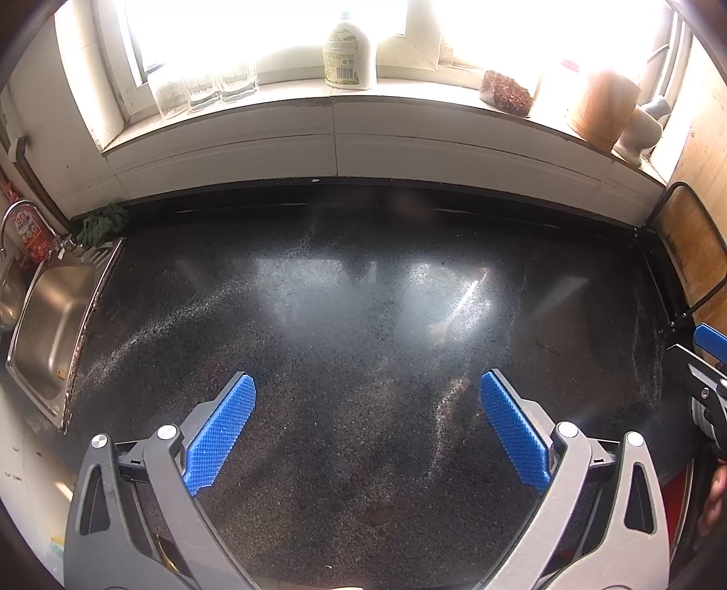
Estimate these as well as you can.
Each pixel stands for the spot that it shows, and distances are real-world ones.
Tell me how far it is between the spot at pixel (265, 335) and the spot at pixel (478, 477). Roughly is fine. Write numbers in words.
two hundred eighty-nine millimetres
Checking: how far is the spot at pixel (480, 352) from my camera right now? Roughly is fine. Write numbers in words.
three hundred two millimetres
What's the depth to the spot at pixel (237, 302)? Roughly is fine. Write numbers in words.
three hundred thirty-three millimetres
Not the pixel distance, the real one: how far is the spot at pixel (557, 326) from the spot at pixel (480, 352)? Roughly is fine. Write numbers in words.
one hundred thirty-three millimetres
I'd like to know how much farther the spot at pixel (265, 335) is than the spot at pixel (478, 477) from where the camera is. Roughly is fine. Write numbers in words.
eighty-two millimetres
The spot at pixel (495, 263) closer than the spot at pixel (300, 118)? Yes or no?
no
